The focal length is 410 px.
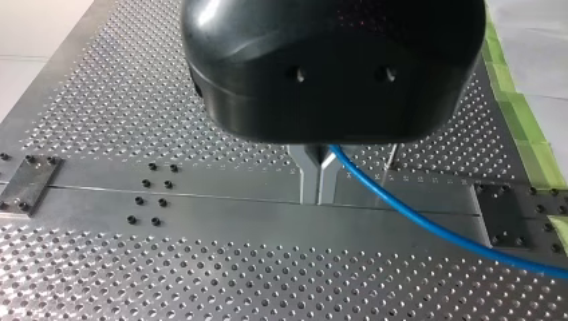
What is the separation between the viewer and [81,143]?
0.600 m

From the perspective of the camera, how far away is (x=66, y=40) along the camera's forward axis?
2.532 feet

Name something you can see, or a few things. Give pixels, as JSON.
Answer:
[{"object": "cable", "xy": [428, 226]}]

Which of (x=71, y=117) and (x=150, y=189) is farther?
(x=71, y=117)

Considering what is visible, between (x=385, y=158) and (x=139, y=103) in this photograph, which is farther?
(x=139, y=103)

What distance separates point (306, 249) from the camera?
1.622ft

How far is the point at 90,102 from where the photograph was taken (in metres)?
0.660

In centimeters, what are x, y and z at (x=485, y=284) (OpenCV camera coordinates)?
(22.7, 12.8, 47.1)

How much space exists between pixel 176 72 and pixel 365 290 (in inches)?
19.40

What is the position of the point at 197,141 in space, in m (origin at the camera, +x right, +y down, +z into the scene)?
(-0.137, -0.048, 0.611)

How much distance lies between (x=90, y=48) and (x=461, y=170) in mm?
677

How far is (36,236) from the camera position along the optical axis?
0.498 meters

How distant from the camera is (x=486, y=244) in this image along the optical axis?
0.506 meters

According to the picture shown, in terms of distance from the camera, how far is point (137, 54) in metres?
0.751

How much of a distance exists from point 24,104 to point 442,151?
65.7 cm

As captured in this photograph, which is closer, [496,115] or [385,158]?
[385,158]

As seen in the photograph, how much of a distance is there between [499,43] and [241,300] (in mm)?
704

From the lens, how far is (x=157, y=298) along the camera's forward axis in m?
0.450
